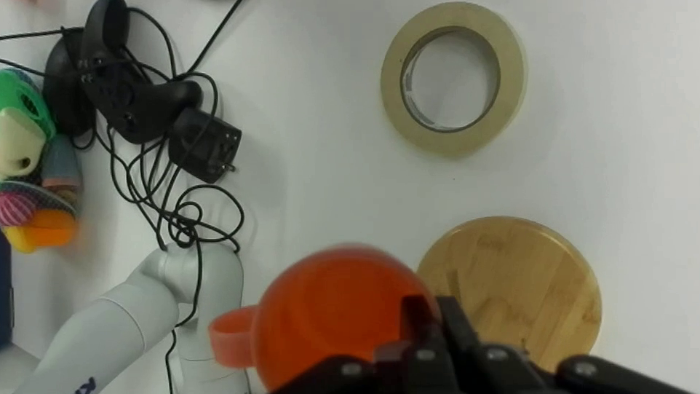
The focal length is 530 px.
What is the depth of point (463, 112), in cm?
44.3
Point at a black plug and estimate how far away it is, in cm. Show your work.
Location: (202, 142)
Edges: (171, 127), (232, 161)
Size in the image = sqrt((232 - 171)^2 + (161 - 127)^2) = 70 px
Physical size: about 6.7 cm
Depth = focal length * physical size / size in the image = 530 * 6.7 / 70 = 50.7 cm
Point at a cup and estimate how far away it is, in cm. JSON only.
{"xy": [327, 313], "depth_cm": 17.5}
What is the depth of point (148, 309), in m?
0.493
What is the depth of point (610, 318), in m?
0.442
